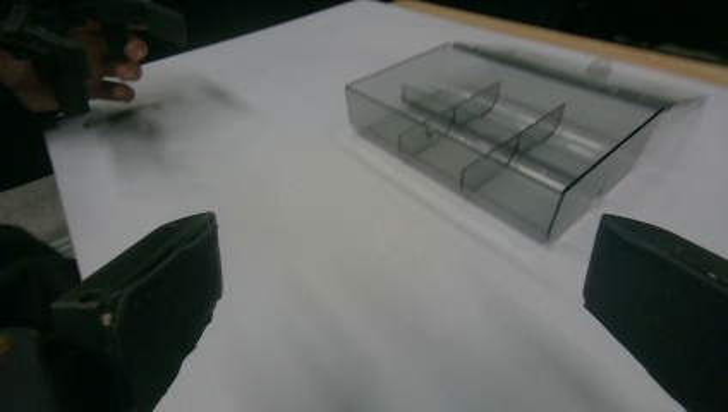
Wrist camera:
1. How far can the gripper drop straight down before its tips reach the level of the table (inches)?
3.6 inches.
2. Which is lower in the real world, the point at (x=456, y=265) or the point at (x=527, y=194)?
The point at (x=456, y=265).
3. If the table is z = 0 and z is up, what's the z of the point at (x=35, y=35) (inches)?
4.3 inches.
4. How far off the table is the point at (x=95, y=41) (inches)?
3.0 inches.
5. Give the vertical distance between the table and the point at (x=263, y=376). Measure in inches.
0.0 inches.
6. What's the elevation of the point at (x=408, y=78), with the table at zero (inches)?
1.1 inches.
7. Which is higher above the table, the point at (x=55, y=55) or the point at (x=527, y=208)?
The point at (x=55, y=55).
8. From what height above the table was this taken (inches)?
6.9 inches.
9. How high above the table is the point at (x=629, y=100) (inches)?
1.6 inches.
